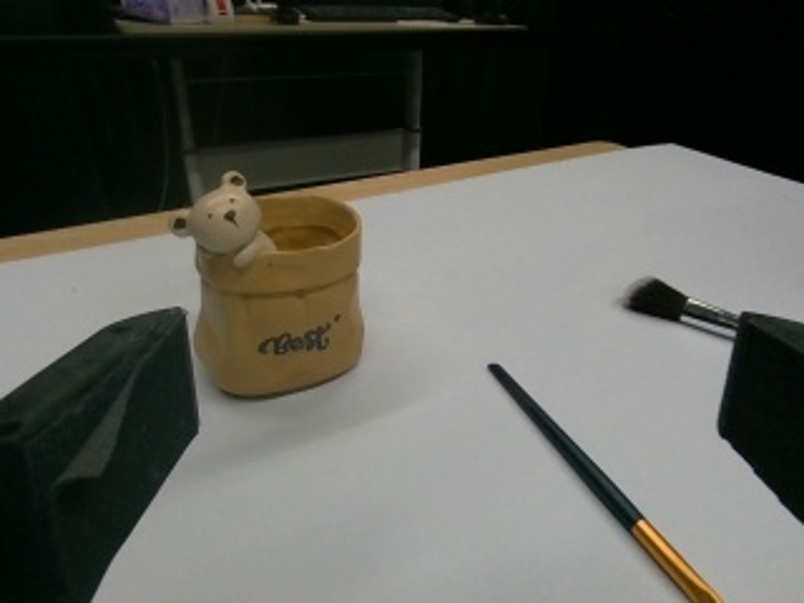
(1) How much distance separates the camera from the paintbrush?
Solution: about 22.3 centimetres
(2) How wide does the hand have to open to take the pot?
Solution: about 7.2 centimetres
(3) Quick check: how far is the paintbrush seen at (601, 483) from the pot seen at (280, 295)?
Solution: about 15.6 centimetres
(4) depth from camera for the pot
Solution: about 23.6 centimetres
